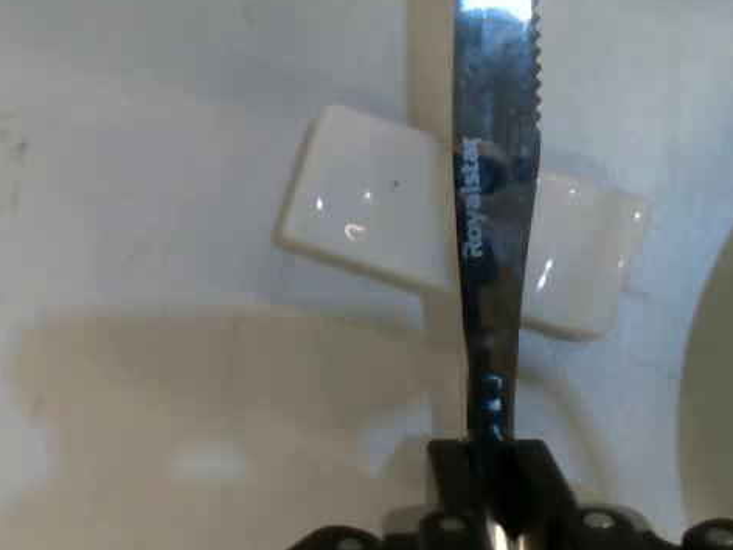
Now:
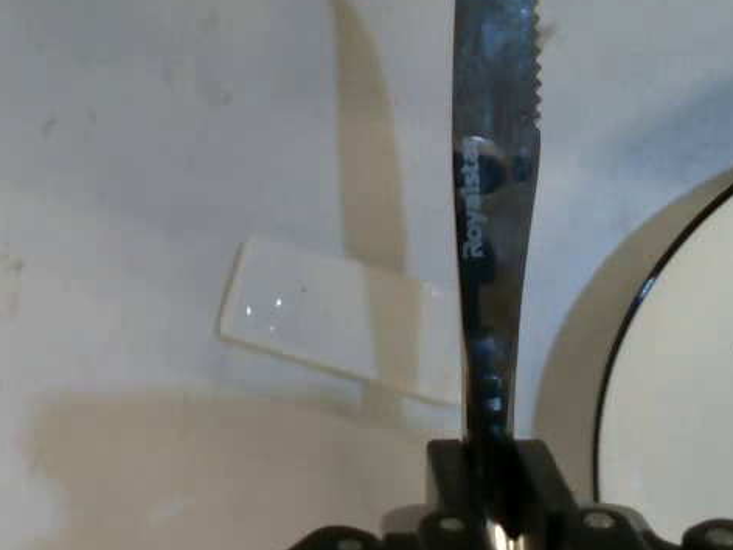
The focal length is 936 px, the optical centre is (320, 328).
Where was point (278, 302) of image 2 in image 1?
[366, 195]
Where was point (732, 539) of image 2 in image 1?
on the gripper
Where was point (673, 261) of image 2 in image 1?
out of view
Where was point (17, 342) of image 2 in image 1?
[20, 245]
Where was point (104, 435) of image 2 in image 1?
[130, 366]
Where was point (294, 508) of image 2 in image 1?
[369, 463]
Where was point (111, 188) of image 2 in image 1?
[140, 47]
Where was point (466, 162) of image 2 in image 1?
moved
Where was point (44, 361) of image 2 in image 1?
[53, 269]
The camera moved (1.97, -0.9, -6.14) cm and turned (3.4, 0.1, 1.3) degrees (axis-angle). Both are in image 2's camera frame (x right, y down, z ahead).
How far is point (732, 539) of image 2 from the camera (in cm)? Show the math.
In image 1: it moves with the camera, so can't triangulate
Depth by eye ≈ 13.3 cm
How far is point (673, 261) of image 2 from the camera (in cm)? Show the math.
In image 1: out of view, so can't triangulate
Depth by eye ≈ 23.9 cm
